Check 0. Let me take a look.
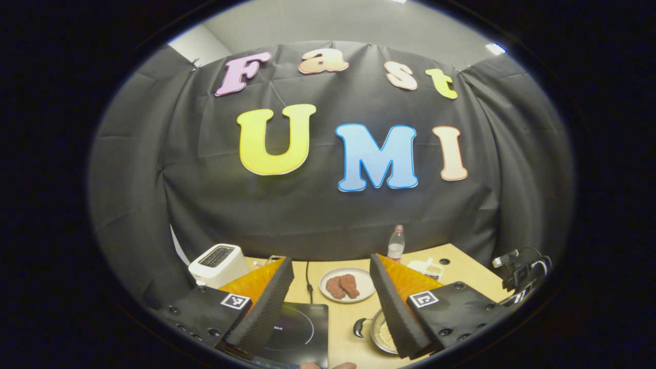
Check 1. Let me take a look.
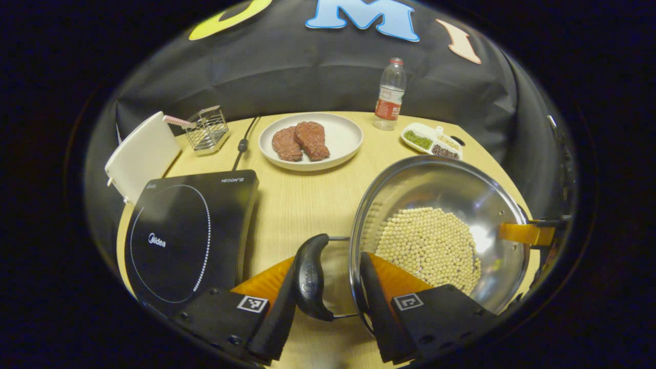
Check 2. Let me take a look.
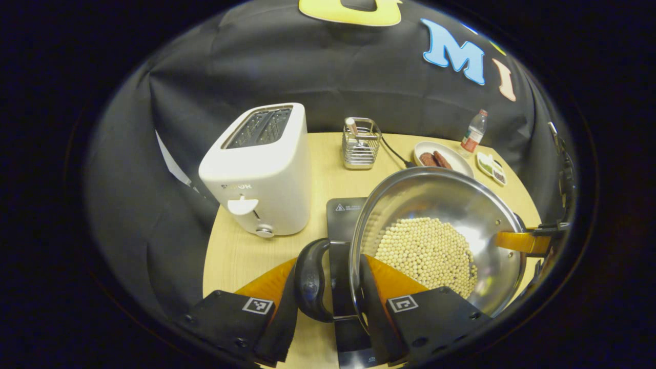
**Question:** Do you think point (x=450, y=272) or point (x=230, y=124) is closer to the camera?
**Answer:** point (x=450, y=272)

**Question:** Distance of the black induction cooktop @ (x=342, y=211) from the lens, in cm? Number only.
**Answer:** 25.6

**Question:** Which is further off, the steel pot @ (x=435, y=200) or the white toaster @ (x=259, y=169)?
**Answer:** steel pot

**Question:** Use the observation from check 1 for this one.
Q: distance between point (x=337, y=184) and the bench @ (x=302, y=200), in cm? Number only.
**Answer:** 6.5

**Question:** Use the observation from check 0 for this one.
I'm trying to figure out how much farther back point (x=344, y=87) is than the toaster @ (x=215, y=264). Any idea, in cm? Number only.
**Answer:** 24.0

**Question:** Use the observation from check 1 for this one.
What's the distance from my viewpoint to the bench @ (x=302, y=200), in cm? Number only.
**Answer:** 24.7

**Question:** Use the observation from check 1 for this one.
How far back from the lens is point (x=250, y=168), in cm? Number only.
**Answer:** 29.6

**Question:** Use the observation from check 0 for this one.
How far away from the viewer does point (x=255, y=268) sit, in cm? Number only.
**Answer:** 62.0

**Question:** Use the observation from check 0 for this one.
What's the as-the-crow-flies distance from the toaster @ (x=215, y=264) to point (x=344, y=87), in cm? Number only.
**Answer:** 96.3

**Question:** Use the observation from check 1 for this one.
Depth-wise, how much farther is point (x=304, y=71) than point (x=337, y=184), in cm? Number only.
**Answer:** 9.5

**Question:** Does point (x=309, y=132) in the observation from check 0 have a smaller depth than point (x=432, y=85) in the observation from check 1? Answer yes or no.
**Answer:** no

